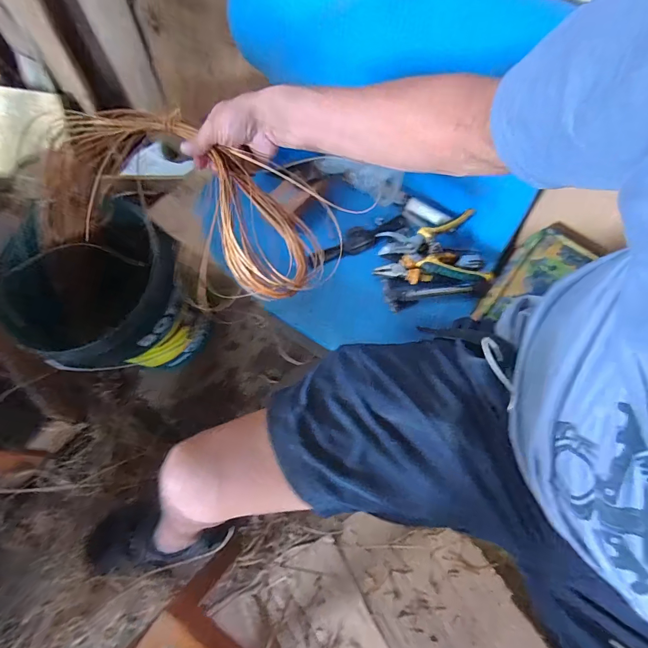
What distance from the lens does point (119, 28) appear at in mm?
934

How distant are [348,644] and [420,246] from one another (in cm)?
76.1

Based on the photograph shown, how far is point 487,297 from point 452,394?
267mm

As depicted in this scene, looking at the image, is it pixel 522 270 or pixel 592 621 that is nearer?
pixel 592 621

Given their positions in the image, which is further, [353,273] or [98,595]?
[98,595]

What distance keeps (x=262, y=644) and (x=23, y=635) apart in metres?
0.447

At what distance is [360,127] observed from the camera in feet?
1.279

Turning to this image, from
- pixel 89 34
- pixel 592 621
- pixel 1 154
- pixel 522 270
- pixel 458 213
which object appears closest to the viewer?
pixel 592 621

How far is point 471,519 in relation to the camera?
390 mm

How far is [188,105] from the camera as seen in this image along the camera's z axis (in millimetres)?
1023

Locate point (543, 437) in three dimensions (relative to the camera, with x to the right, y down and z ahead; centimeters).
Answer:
(18.5, 9.6, 31.4)

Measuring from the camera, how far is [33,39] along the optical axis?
1002 mm

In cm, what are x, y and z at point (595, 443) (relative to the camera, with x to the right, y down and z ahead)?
(20.0, 8.8, 27.4)

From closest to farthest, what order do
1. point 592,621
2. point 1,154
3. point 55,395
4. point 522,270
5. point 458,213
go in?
point 592,621
point 522,270
point 458,213
point 55,395
point 1,154

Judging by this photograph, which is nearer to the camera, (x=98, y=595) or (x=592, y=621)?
(x=592, y=621)

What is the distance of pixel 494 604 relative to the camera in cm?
71.7

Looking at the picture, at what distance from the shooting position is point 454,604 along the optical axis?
28.46 inches

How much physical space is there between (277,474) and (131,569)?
621 mm

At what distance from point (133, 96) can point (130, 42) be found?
0.547 feet

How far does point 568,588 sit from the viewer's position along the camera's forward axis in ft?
1.125

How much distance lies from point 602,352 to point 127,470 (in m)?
0.902

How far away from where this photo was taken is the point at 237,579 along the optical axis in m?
0.746

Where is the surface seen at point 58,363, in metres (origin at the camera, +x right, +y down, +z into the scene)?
(-0.451, 0.068, 0.633)
